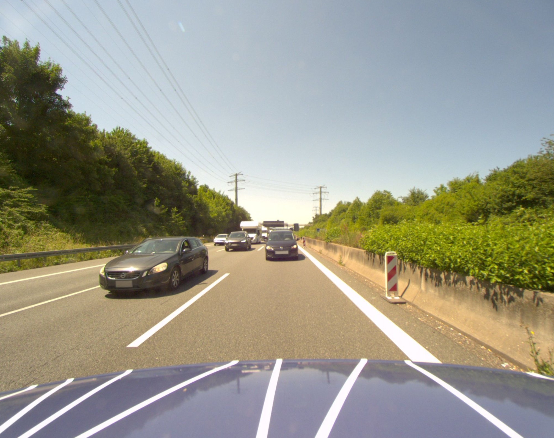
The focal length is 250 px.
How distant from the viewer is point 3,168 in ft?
63.9

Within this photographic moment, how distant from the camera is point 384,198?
72071 mm

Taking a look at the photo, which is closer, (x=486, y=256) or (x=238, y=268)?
(x=486, y=256)

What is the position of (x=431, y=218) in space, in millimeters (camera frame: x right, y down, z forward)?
(26689, -50, 43109)

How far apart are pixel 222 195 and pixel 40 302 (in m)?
66.9

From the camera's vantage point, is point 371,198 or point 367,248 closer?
point 367,248

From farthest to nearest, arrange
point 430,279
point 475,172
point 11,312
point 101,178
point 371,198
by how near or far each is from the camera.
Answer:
point 371,198 > point 475,172 > point 101,178 > point 11,312 > point 430,279

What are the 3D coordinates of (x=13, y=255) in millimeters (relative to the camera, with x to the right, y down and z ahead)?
(-14862, 2088, 14199)

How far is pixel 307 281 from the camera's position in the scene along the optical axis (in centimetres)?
825

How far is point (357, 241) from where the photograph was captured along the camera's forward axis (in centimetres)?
998

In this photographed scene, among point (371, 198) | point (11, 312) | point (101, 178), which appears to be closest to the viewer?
point (11, 312)

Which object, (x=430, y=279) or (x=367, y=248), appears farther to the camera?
(x=367, y=248)

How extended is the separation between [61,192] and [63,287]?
80.5ft

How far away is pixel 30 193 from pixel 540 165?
48078 mm

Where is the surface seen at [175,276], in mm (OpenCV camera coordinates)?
(-2766, 1585, 6772)

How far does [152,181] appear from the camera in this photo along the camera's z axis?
41.7m

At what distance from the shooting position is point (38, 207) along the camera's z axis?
19109mm

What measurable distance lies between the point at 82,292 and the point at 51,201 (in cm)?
2096

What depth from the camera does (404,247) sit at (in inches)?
214

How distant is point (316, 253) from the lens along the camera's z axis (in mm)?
17797

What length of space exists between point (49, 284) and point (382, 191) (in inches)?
3038

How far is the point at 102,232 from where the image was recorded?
24565mm

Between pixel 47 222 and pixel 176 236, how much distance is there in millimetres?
20024
